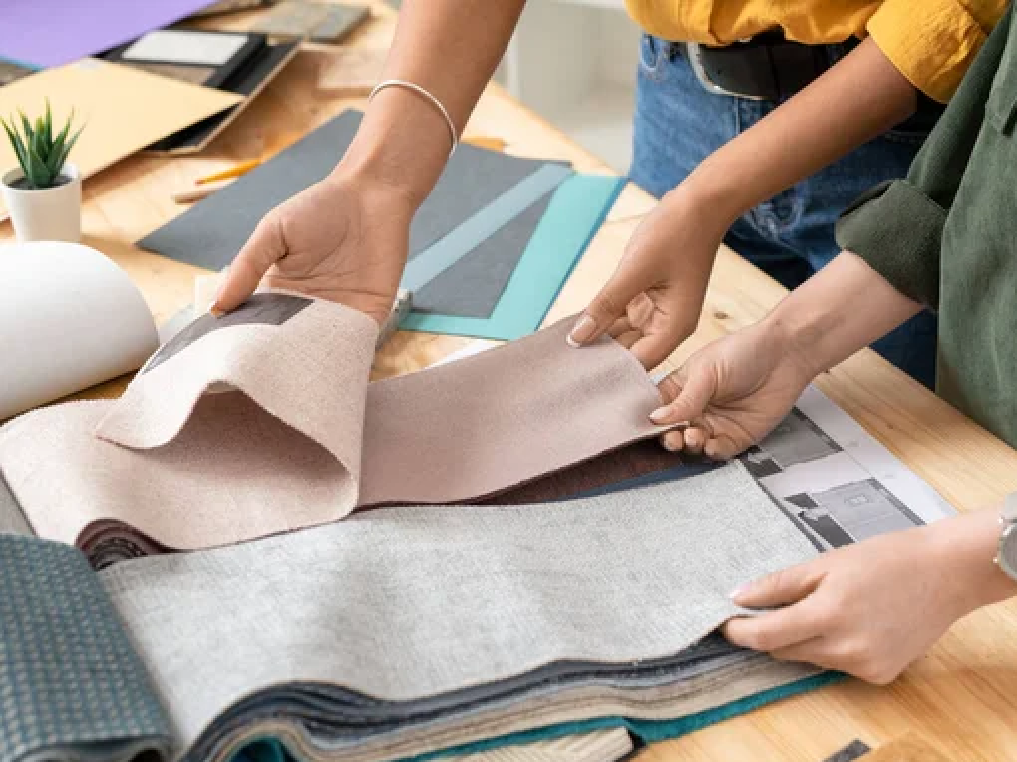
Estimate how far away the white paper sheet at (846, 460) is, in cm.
99.6
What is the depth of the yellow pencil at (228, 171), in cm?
144.6
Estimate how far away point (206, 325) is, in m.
0.975
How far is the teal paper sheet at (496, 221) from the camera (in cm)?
135.5
